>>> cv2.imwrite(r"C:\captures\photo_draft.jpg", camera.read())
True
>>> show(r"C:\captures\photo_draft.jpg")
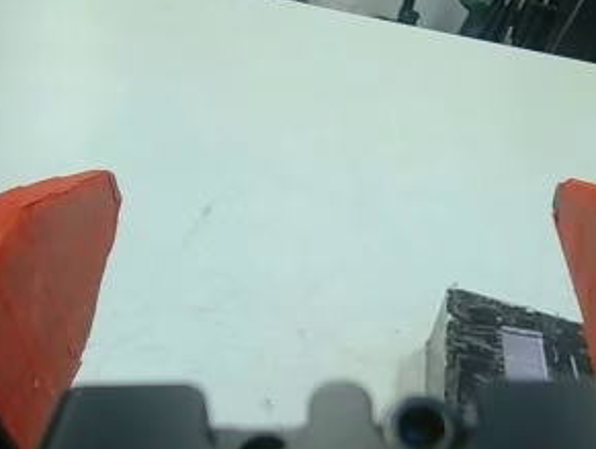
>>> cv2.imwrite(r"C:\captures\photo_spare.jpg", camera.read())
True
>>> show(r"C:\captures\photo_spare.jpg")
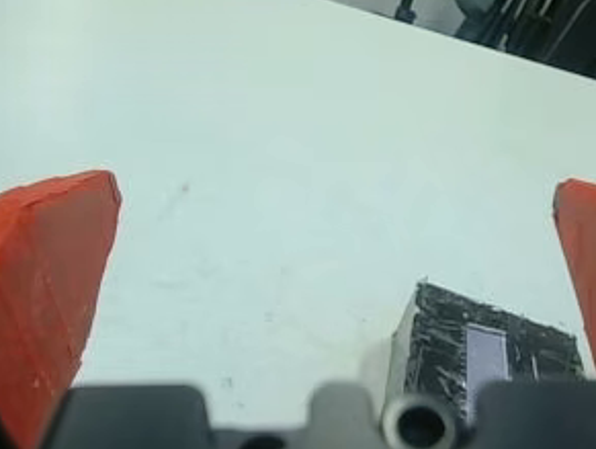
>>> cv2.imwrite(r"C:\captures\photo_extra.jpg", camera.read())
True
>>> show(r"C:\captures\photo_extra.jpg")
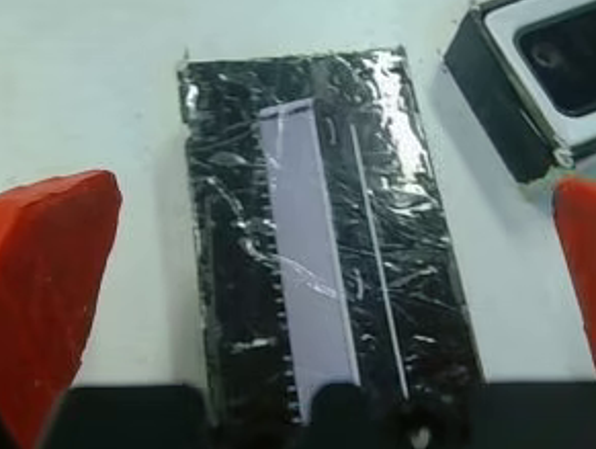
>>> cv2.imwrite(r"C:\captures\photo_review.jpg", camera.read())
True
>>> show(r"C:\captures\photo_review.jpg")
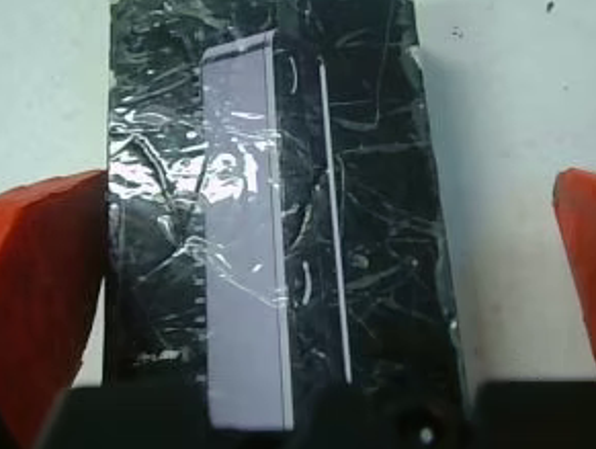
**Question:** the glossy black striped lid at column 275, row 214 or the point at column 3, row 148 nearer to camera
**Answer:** glossy black striped lid at column 275, row 214

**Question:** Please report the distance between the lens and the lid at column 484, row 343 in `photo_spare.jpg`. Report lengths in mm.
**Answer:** 182

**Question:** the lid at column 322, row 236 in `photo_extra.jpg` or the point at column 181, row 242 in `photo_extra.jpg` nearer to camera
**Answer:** lid at column 322, row 236 in `photo_extra.jpg`

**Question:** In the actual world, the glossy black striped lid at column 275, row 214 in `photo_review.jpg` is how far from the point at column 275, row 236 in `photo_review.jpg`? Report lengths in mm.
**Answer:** 4

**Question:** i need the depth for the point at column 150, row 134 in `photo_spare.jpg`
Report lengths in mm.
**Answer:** 311

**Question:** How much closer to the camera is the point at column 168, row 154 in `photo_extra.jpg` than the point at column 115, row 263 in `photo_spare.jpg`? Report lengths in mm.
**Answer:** 51

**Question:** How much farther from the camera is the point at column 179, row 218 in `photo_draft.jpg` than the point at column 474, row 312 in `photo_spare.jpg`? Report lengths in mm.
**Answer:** 69

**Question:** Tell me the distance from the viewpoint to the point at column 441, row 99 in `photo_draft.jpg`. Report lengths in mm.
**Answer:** 481

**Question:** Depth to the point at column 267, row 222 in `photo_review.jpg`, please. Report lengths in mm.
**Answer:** 100

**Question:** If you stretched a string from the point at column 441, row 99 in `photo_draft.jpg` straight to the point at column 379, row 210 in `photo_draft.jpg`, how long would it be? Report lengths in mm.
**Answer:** 211

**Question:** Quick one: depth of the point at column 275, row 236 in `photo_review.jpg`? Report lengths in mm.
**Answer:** 99

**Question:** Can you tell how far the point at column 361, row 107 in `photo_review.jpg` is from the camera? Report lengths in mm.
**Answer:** 105

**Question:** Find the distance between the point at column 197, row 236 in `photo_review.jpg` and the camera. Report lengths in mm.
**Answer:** 101

